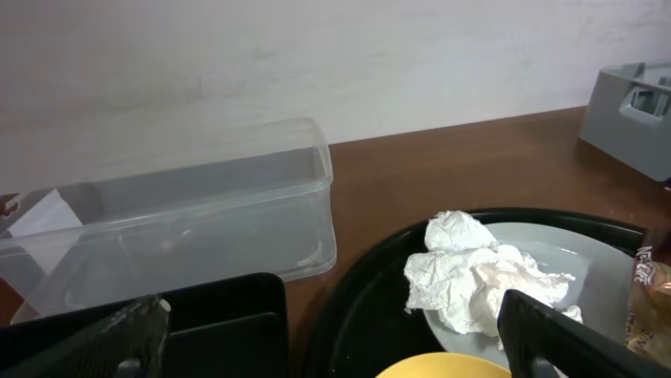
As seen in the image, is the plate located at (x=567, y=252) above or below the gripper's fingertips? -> above
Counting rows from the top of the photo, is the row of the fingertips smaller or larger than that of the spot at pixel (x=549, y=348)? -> smaller
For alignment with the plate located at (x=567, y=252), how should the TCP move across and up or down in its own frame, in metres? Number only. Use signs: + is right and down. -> [0.214, 0.117]
